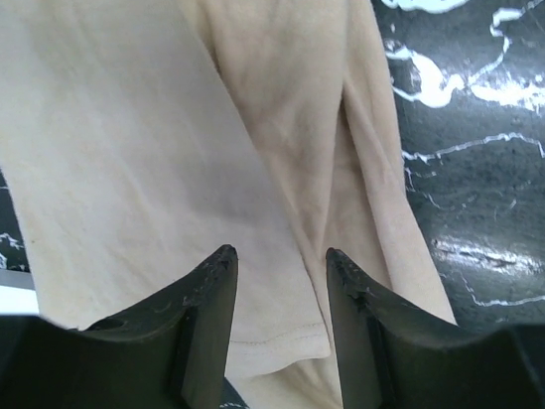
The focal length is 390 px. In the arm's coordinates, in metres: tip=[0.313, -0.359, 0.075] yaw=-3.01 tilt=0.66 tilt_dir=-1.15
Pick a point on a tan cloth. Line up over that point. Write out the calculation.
Tan cloth: pixel (105, 114)
Spot straight below the gripper: (302, 227)
Gap right in the image ≈ -0.104 m
Gap up in the image ≈ 0.052 m
Image right, in the arm's axes = (cos(yaw), sin(yaw)) = (cos(-3.01), sin(-3.01)) = (-0.991, -0.131)
Image up, in the arm's axes = (-sin(yaw), cos(yaw)) = (0.131, -0.991)
Move = gap right × image right + gap up × image up = -0.104 × (-0.991, -0.131) + 0.052 × (0.131, -0.991) = (0.110, -0.038) m
New position = tip + move = (0.313, -0.359) + (0.110, -0.038) = (0.423, -0.397) m
Length of the move = √(0.110² + (-0.038)²) = 0.116 m
Lined up before moving (within 0.02 m)? 0.116 ≥ 0.02, so no
